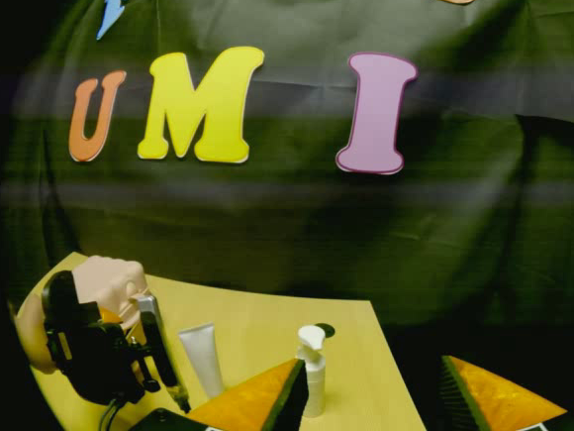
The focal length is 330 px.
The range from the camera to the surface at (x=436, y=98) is 743 mm.
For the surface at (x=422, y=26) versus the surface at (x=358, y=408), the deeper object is the surface at (x=422, y=26).
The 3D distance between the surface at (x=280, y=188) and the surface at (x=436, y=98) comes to 488 mm.
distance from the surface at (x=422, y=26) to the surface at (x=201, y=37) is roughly 595 mm
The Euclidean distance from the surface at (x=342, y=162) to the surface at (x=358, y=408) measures 612 mm.
